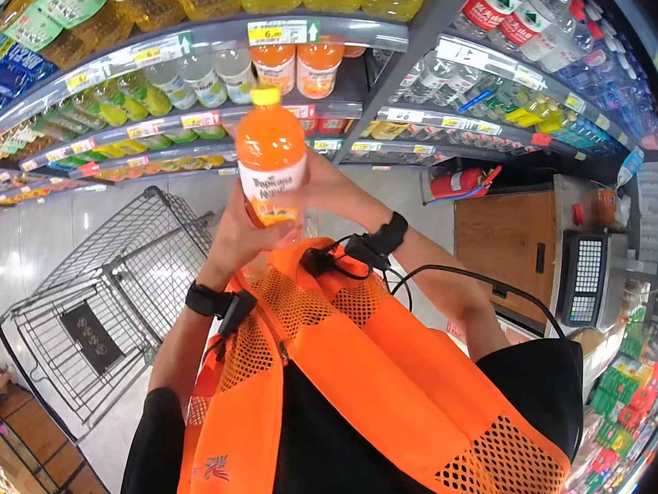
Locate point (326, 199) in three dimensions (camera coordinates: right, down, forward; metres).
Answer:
(-0.003, -0.061, 0.349)

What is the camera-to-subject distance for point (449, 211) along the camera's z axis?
4.817ft

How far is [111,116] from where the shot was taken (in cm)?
42.9

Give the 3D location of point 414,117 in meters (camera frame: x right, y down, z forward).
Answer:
(0.222, -0.319, 0.608)

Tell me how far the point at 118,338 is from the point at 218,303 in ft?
2.534

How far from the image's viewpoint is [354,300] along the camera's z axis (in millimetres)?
360

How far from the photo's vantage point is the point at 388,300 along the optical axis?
0.341 m

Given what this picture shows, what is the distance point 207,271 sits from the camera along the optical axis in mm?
326

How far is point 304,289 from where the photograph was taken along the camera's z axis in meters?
0.362

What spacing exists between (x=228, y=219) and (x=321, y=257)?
156mm

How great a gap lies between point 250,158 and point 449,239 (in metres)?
1.520

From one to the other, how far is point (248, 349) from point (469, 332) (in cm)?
28.0

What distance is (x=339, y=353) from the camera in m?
0.232

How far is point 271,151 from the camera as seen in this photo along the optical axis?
0.296 meters

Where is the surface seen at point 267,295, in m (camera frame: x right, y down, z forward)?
(-0.094, 0.075, 0.410)

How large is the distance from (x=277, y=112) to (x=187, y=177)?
1.143 metres

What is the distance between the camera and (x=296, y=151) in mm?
307
